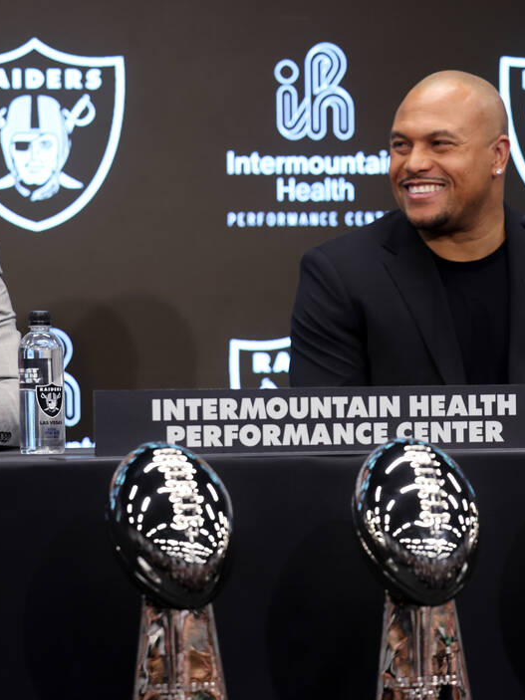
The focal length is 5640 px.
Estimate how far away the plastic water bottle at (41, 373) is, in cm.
825.8
